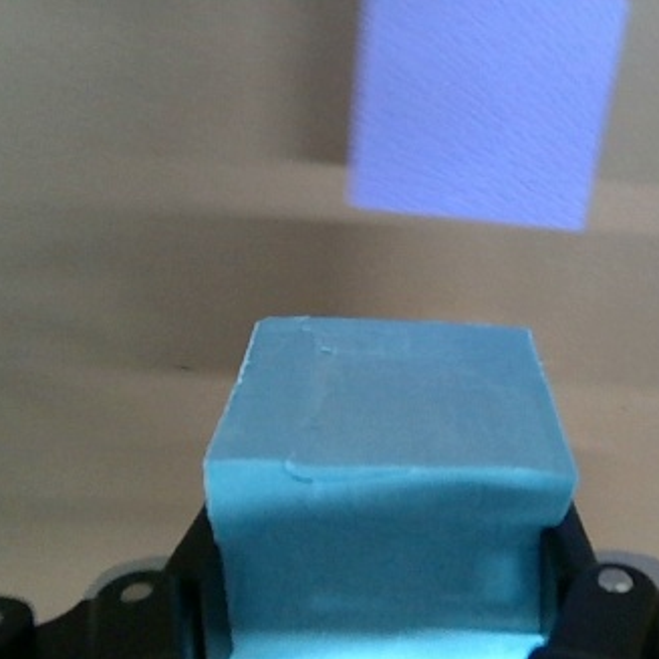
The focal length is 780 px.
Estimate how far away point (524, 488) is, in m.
0.126
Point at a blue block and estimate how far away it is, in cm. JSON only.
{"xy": [391, 498], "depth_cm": 12.6}
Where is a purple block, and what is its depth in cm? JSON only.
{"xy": [486, 115], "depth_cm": 19.3}
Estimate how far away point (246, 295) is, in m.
0.278
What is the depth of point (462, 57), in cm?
18.7
